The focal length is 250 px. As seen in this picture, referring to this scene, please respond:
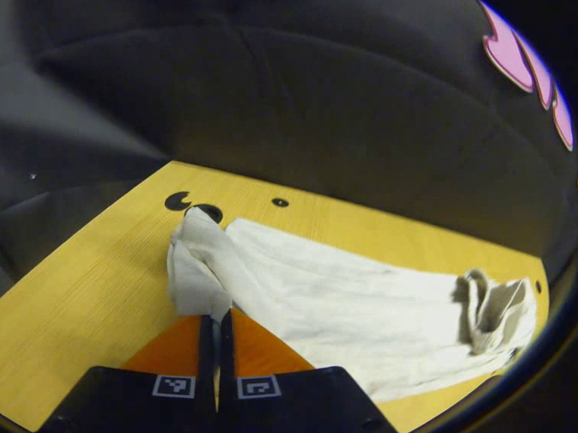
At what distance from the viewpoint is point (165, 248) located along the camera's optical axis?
0.848 feet

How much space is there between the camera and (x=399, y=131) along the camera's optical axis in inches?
10.75

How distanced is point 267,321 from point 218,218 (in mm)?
187

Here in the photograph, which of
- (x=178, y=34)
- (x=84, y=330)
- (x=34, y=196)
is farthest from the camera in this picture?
(x=34, y=196)

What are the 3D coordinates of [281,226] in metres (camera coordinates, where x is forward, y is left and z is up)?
(0.339, 0.011, -0.016)

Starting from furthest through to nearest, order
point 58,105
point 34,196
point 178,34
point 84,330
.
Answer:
point 34,196, point 58,105, point 178,34, point 84,330

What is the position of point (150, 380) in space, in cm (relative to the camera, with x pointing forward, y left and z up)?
(5.5, 4.0, -6.5)

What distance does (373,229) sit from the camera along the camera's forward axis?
374mm

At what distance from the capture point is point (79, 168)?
341 mm

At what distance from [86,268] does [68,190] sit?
316mm

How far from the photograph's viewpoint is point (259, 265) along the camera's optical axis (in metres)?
0.261

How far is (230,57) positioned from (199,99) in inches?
3.43

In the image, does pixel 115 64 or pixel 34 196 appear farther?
pixel 34 196

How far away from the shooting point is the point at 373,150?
12.24 inches

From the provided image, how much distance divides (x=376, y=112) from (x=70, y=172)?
55.3cm

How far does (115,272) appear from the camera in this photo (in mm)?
209

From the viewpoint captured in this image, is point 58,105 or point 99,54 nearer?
point 99,54

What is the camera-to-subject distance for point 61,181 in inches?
13.15

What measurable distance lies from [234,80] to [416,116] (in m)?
0.232

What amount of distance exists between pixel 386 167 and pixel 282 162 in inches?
6.28

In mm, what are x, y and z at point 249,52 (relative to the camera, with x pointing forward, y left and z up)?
(216, 29, 212)

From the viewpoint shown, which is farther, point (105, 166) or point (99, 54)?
point (105, 166)

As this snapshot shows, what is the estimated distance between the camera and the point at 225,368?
78 millimetres
